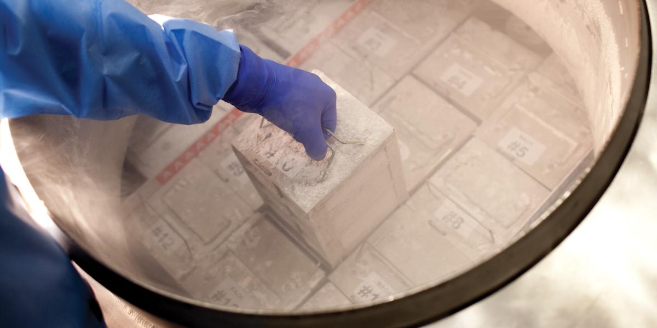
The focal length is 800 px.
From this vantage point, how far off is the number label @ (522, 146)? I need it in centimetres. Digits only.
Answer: 104.1
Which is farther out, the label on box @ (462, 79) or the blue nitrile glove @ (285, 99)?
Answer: label on box
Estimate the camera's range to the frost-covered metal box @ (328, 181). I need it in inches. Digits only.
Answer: 35.0
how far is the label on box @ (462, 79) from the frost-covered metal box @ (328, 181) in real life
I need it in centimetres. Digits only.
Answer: 31.4
